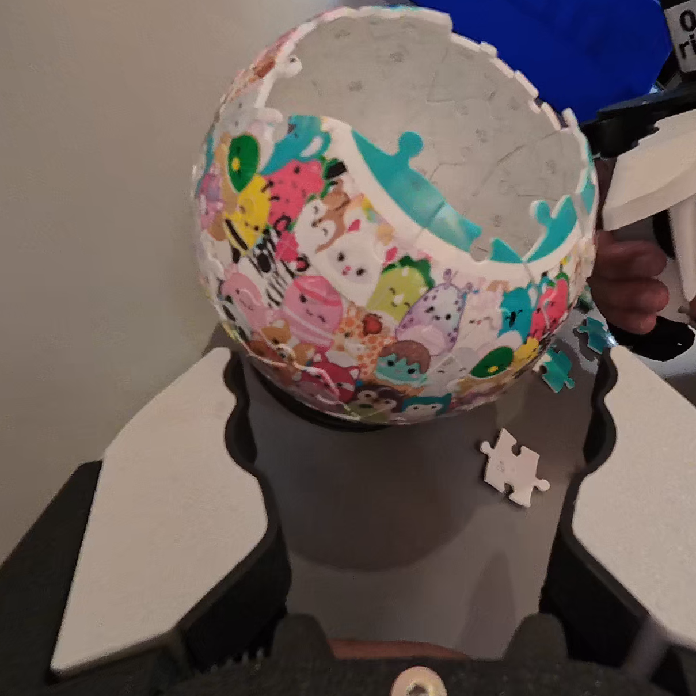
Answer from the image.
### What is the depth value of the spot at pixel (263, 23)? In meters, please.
About 0.338 m.

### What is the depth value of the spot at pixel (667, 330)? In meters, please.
About 0.228 m.

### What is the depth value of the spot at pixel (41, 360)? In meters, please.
About 0.184 m.

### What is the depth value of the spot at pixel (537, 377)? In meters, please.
About 0.239 m.

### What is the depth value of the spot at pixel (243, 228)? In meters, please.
About 0.111 m.

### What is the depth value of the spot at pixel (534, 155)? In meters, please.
About 0.123 m.

